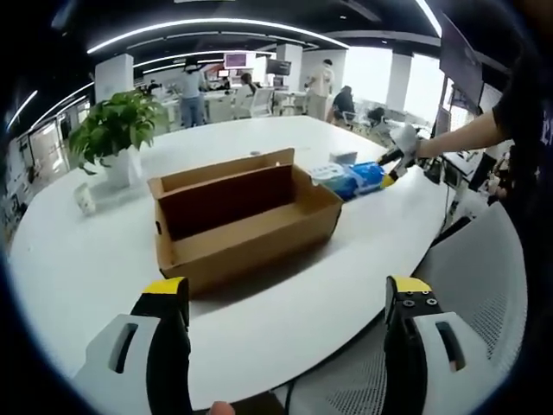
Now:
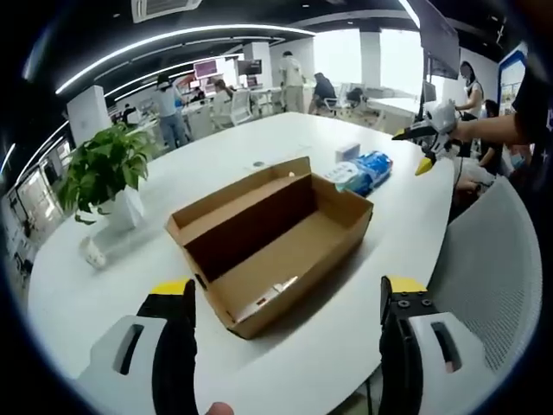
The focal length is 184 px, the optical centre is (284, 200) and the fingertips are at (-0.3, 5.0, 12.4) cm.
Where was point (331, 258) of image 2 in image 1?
[282, 239]
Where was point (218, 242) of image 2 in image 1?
[189, 204]
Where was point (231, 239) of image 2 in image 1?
[202, 205]
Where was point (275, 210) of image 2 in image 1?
[249, 189]
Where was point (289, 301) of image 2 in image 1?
[234, 268]
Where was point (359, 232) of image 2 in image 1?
[322, 225]
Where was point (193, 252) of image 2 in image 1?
[164, 206]
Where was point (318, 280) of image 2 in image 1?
[273, 257]
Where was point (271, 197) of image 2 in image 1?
[247, 176]
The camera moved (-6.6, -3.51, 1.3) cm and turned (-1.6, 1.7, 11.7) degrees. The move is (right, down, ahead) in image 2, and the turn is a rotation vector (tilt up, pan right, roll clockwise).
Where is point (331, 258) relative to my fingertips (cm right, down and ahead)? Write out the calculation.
Match in image 1: (282, 239)
Lens distortion: small
Without the rotation = (282, 239) rotated by (1.6, -1.7, -11.7) degrees = (284, 234)
Shift in x = 284 - 331 = -47 px
Pixels from centre = 284 - 284 = 0 px
Depth = (focal length * move right - pixels from centre * move ahead) / shift = (184 * (-6.6) - 0 * 1.3) / (-47) = (-1214.4 - 0) / (-47) = -1214.4 / (-47) = 25.8 cm
Right of the camera ≈ 7.0 cm
Down from the camera ≈ 8.7 cm
From the fingertips = (right, down, depth) - fingertips = (7.0, 8.7, 25.8) - (-0.3, 5.0, 12.4) = (7.3, 3.7, 13.4) cm
Would the fingertips close on that exact spot? no
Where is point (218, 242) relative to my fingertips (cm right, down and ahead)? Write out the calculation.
Match in image 1: (189, 204)
Lens distortion: too large to triangulate
Estimated depth ≈ 29.0 cm
Right of the camera ≈ -11.2 cm
Down from the camera ≈ 7.1 cm
From the fingertips = (right, down, depth) - fingertips = (-11.2, 7.1, 29.0) - (-0.3, 5.0, 12.4) = (-10.9, 2.1, 16.6) cm
Would the fingertips close on that exact spot? no
